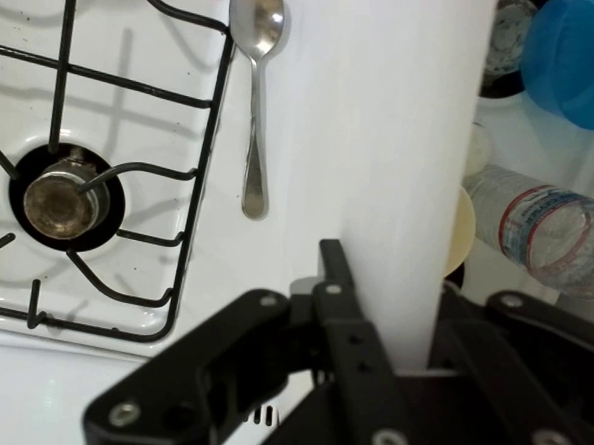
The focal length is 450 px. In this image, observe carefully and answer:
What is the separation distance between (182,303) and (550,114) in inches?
14.64

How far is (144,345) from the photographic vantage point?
422 mm

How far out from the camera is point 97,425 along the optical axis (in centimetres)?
7.6

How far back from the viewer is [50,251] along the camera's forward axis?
413 millimetres

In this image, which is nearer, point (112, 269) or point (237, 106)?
point (237, 106)

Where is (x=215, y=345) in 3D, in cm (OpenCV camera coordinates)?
(-1.8, 2.8, 10.0)

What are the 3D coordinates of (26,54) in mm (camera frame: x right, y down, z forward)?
(-203, -126, 330)

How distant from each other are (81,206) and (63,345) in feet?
0.451

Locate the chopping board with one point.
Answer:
(424, 154)

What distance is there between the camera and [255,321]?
11.0cm

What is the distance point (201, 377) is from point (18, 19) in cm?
39.0

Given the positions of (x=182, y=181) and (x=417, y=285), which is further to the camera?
(x=182, y=181)

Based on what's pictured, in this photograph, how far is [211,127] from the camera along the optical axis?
14.68 inches

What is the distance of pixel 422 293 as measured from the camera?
10.8 cm

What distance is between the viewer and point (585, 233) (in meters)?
0.280

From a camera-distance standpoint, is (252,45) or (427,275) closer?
(427,275)

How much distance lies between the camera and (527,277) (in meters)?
0.451

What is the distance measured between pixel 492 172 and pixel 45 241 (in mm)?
406
